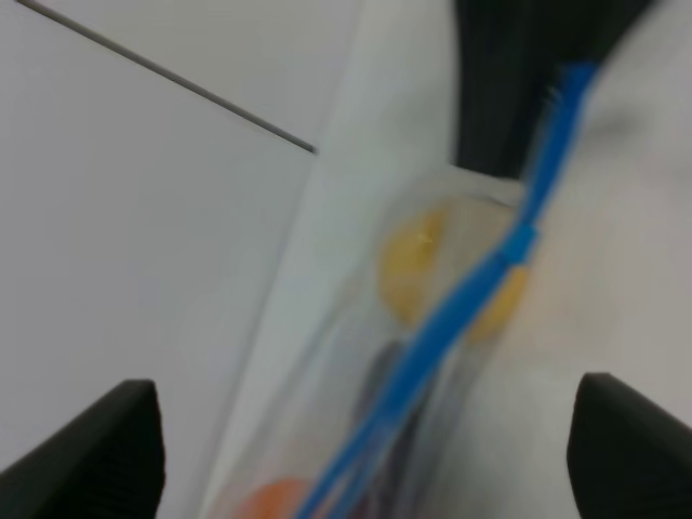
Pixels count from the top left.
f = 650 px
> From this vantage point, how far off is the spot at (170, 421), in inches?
~22.3 inches
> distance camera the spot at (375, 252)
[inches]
~19.7 inches
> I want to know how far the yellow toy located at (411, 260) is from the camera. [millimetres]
~461 millimetres
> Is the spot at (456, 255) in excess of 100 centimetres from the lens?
nope
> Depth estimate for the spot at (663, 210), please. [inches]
~12.4 inches
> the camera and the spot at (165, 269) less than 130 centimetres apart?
yep
